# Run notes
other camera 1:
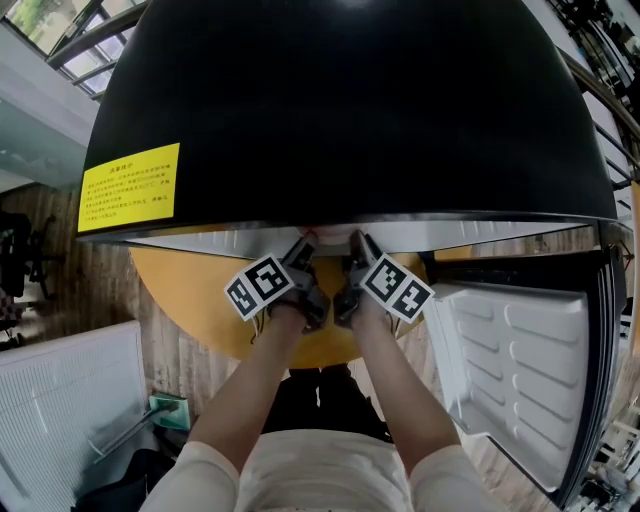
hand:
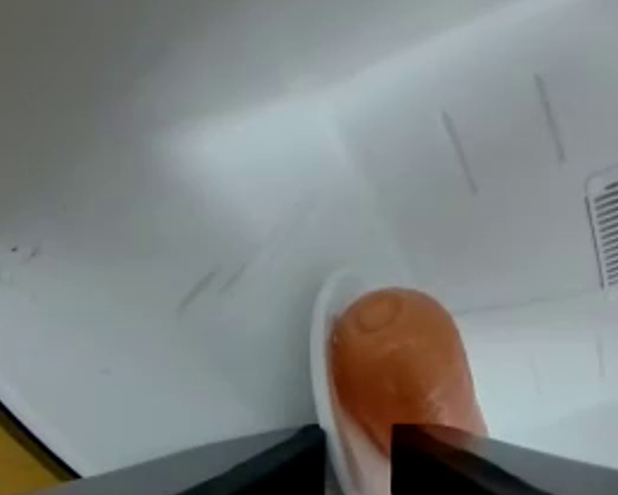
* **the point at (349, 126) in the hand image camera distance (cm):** 21.4
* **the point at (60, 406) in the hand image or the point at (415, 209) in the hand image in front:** point at (60, 406) in the hand image
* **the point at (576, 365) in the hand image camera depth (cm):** 24.9
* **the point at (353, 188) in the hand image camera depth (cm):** 22.3
